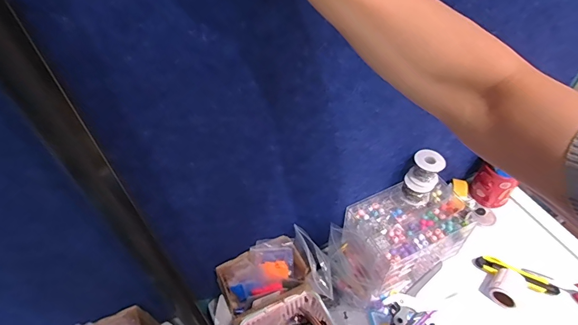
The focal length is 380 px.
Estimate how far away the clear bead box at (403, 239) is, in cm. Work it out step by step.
Opposite edges: (370, 271), (477, 222)
Physical span parallel to the image plane ≈ 24.4 cm
Span in the image = sqrt((477 - 370)^2 + (271 - 222)^2) = 118 px
Distance from the camera = focal length * physical span / span in the image = 380 * 24.4 / 118 = 78.6 cm
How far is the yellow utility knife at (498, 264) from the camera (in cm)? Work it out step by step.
Opposite edges: (474, 259), (560, 292)
Physical span parallel to the image plane ≈ 19.2 cm
Span in the image = sqrt((560 - 474)^2 + (292 - 259)^2) = 92 px
Distance from the camera = focal length * physical span / span in the image = 380 * 19.2 / 92 = 79.3 cm
